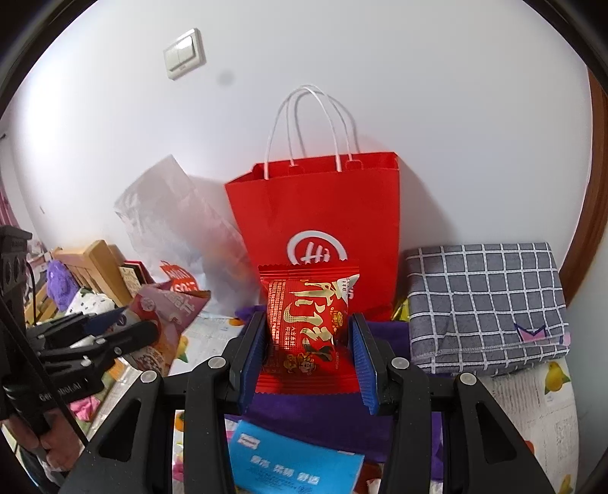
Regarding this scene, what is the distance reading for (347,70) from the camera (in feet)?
0.822

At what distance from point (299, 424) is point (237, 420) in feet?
0.297

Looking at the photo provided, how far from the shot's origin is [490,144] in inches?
9.97

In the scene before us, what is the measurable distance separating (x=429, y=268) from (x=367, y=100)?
11.53 inches

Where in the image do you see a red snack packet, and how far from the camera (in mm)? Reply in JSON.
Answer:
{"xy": [308, 319], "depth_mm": 108}

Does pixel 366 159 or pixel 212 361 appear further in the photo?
pixel 366 159

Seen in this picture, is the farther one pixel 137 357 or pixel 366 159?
pixel 366 159

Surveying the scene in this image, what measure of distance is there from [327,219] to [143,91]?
19.40 inches

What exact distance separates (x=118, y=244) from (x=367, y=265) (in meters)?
0.884

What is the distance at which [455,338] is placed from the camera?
0.278 m

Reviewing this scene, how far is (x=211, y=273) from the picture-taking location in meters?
0.370

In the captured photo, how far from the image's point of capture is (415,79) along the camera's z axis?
0.233 meters

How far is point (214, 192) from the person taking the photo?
0.434 meters

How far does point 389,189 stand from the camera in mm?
248

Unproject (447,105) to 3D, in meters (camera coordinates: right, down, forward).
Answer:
(0.201, -0.224, 0.242)

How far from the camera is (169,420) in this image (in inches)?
2.21

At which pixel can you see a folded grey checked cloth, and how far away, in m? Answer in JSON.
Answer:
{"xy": [486, 300], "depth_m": 0.307}

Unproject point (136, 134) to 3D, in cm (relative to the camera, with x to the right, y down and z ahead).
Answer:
(-40.5, -29.1, 37.8)

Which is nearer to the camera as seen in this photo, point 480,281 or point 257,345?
point 257,345
